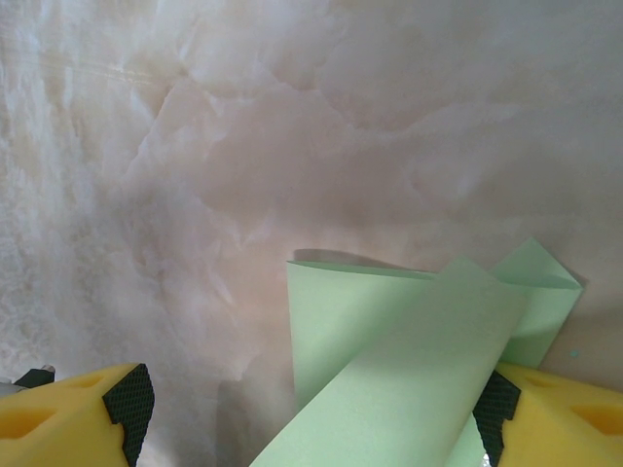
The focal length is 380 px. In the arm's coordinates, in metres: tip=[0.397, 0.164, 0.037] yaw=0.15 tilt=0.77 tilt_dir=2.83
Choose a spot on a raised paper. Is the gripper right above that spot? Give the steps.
Raised paper: pixel (409, 361)
Where the gripper would land: (343, 365)
Gap right in the image ≈ 0.017 m
Gap up in the image ≈ 0.006 m
Image right, in the arm's axes = (cos(yaw), sin(yaw)) = (cos(0.15), sin(0.15)) = (0.989, 0.149)
Image up, in the arm's axes = (-sin(yaw), cos(yaw)) = (-0.149, 0.989)
Move = gap right × image right + gap up × image up = 0.017 × (0.989, 0.149) + 0.006 × (-0.149, 0.989) = (0.016, 0.008) m
Target = tip + move = (0.397, 0.164) + (0.016, 0.008) = (0.413, 0.172) m
Length of the move = √(0.016² + 0.008²) = 0.018 m
Lined up (within 0.02 m)? 0.018 < 0.02, so yes
